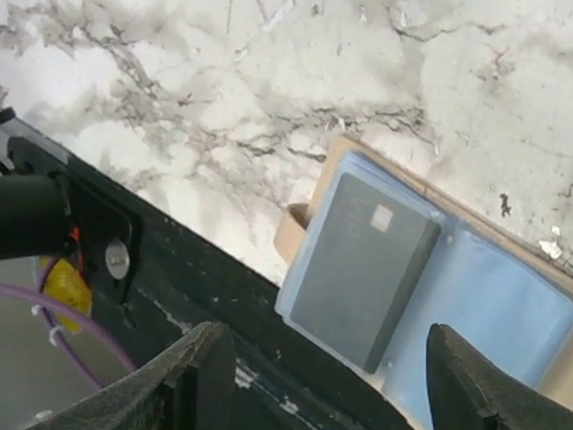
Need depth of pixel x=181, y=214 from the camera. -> Roughly 40.5cm.
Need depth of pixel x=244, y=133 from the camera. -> Roughly 35.6cm.
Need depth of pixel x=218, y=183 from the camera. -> Roughly 37.5cm.
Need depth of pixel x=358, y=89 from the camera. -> Roughly 29.6cm.
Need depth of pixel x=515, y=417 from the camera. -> Roughly 8.2cm.
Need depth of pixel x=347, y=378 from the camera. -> Roughly 31.7cm.
